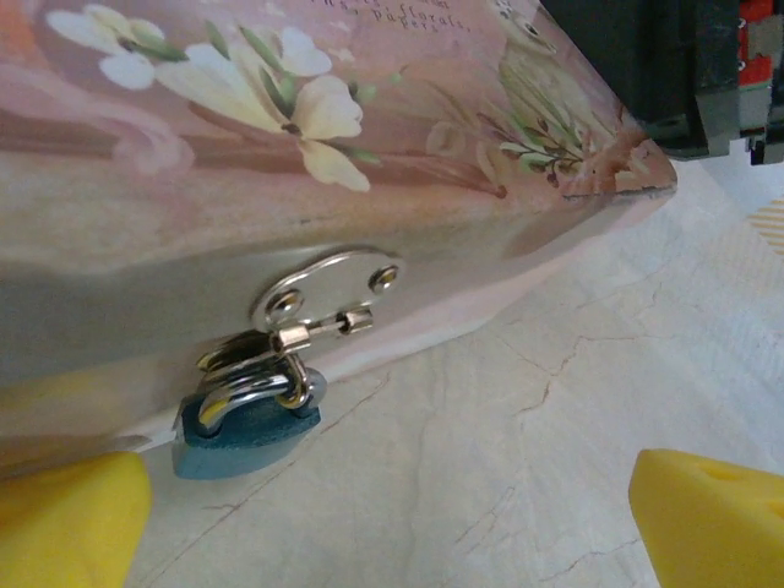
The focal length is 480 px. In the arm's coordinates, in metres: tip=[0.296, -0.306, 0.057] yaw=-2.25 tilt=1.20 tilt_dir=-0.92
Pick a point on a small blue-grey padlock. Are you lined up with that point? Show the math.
Small blue-grey padlock: at (245, 431)
Where the gripper would land if lowered vertically: (308, 521)
Gap right in the picture ~ -0.028 m
Gap up in the picture ~ 0.004 m
Picture right, in the arm's axes = (cos(yaw), sin(yaw)) = (cos(-2.25), sin(-2.25)) = (-0.628, -0.778)
Picture up, in the arm's axes = (-sin(yaw), cos(yaw)) = (0.778, -0.628)
Move = gap right * picture right + gap up * picture up = -0.028 * (-0.628, -0.778) + 0.004 * (0.778, -0.628) = (0.021, 0.019) m
Goal = tip + move = (0.296, -0.306) + (0.021, 0.019) = (0.317, -0.287) m
Length of the move = sqrt(0.021**2 + 0.019**2) = 0.028 m
Lined up (within 0.02 m)? 0.028 >= 0.02, so no
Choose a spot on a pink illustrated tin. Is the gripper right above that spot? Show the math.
Pink illustrated tin: at (306, 147)
Where the gripper would land if lowered vertically: (308, 521)
Gap right in the picture ~ -0.040 m
Gap up in the picture ~ 0.021 m
Picture right, in the arm's axes = (cos(yaw), sin(yaw)) = (cos(-2.25), sin(-2.25)) = (-0.628, -0.778)
Picture up, in the arm's axes = (-sin(yaw), cos(yaw)) = (0.778, -0.628)
Move = gap right * picture right + gap up * picture up = -0.040 * (-0.628, -0.778) + 0.021 * (0.778, -0.628) = (0.041, 0.018) m
Goal = tip + move = (0.296, -0.306) + (0.041, 0.018) = (0.337, -0.288) m
Length of the move = sqrt(0.041**2 + 0.018**2) = 0.045 m
Lined up (within 0.02 m)? 0.045 >= 0.02, so no
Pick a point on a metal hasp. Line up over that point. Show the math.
Metal hasp: at (321, 279)
Where the gripper would land if lowered vertically: (308, 521)
Gap right in the picture ~ -0.032 m (as if seen from straight overhead; perspective puts the point's pixel right of the landing spot)
Gap up in the picture ~ 0.010 m
Picture right, in the arm's axes = (cos(yaw), sin(yaw)) = (cos(-2.25), sin(-2.25)) = (-0.628, -0.778)
Picture up, in the arm's axes = (-sin(yaw), cos(yaw)) = (0.778, -0.628)
Move = gap right * picture right + gap up * picture up = -0.032 * (-0.628, -0.778) + 0.010 * (0.778, -0.628) = (0.028, 0.019) m
Goal = tip + move = (0.296, -0.306) + (0.028, 0.019) = (0.324, -0.287) m
Length of the move = sqrt(0.028**2 + 0.019**2) = 0.034 m
Lined up before the move (within 0.02 m)? 0.034 >= 0.02, so no
